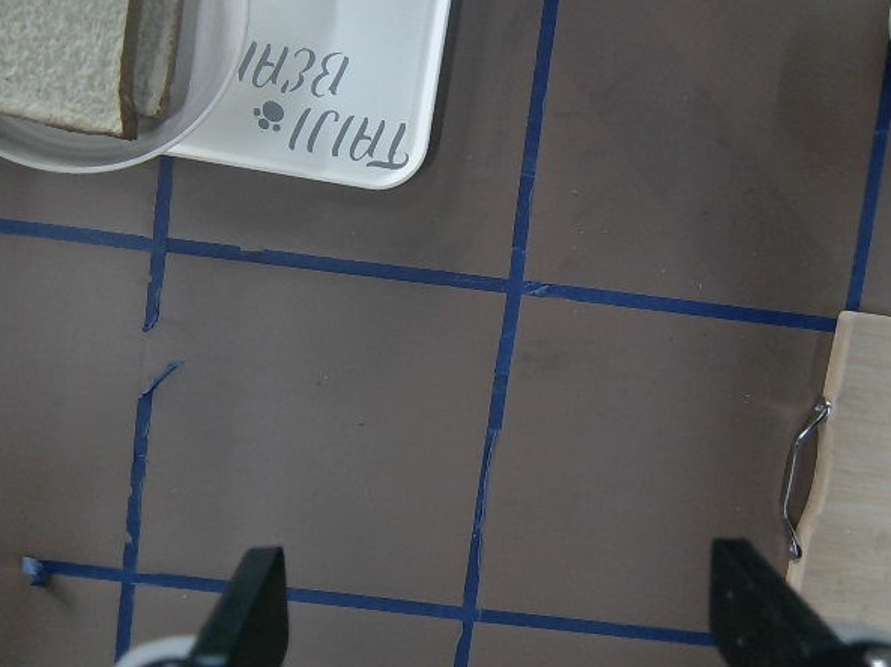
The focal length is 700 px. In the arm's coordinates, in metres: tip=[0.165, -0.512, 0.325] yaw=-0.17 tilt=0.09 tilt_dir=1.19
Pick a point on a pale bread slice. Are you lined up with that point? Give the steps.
Pale bread slice: pixel (160, 74)
Spot straight below the gripper: (452, 376)
Gap right in the picture: about -0.180 m
Gap up in the picture: about 0.198 m
Picture right, in the arm's axes = (cos(yaw), sin(yaw)) = (cos(-0.17), sin(-0.17)) = (0.986, -0.169)
Picture up, in the arm's axes = (-sin(yaw), cos(yaw)) = (0.169, 0.986)
Move = gap right * picture right + gap up * picture up = -0.180 * (0.986, -0.169) + 0.198 * (0.169, 0.986) = (-0.144, 0.226) m
Goal = tip + move = (0.165, -0.512) + (-0.144, 0.226) = (0.021, -0.286) m
Distance to move = sqrt((-0.144)^2 + 0.226^2) = 0.268 m
Lined up (within 0.02 m)? 0.268 >= 0.02, so no
